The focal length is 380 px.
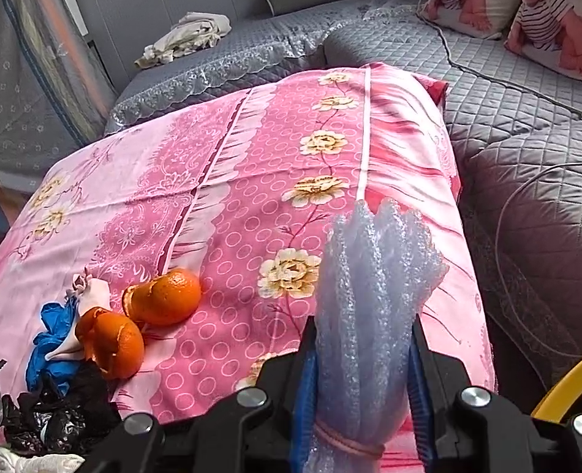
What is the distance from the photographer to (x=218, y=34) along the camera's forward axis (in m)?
1.700

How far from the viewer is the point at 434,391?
0.077 meters

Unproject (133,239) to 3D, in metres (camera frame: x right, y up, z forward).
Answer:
(-0.178, -0.004, 0.398)

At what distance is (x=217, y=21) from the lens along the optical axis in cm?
171.2

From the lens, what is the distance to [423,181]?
356 mm

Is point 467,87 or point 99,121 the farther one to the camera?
point 99,121

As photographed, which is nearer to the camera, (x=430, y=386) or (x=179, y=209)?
(x=430, y=386)

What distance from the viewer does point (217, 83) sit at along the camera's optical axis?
4.531 feet

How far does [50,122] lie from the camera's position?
1740 millimetres

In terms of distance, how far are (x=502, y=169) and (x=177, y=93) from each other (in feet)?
4.168

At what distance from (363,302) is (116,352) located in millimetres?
225

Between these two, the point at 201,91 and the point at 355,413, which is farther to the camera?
the point at 201,91

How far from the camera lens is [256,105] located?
0.515 m

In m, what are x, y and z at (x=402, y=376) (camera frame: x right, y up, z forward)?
(0.029, -0.038, 0.093)

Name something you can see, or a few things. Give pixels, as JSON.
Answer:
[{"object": "black bag", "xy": [58, 414]}, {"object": "pink rubber band", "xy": [349, 446]}, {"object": "white glove", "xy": [34, 469]}]

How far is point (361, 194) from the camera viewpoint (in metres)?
0.319

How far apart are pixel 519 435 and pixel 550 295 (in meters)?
0.469

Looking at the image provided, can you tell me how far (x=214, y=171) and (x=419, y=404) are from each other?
38.5 cm
